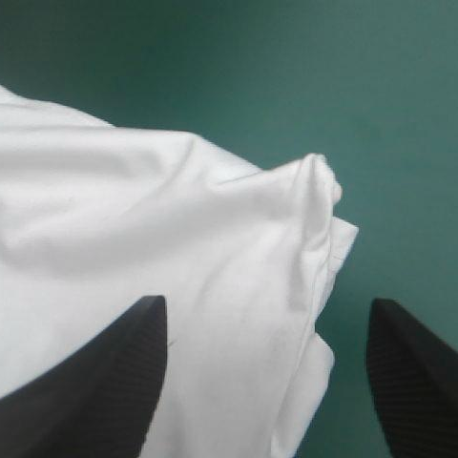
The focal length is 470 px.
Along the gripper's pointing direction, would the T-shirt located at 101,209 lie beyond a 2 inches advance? yes
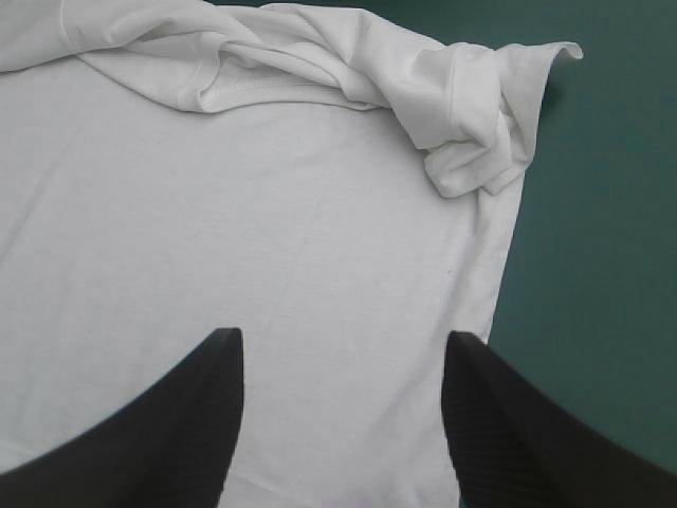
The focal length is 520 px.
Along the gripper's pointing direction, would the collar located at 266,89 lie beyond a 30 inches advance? no
